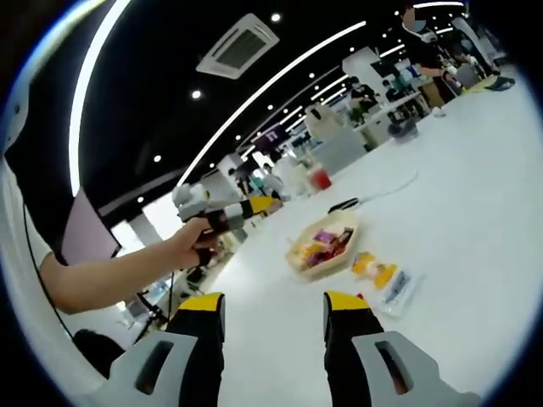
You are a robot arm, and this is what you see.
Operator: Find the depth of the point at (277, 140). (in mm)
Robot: The point at (277, 140) is at a depth of 2932 mm.
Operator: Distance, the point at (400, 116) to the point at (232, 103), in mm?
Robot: The 3D distance between the point at (400, 116) and the point at (232, 103) comes to 3634 mm.
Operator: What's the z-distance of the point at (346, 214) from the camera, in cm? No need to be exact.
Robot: From the lens, the point at (346, 214) is about 44 cm away.
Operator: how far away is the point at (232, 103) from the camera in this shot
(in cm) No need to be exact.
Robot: The point at (232, 103) lies at roughly 338 cm from the camera.
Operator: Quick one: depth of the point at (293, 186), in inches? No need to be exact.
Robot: Seen from the camera, the point at (293, 186) lies at a depth of 38 in.
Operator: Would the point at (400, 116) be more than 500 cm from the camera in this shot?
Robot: no
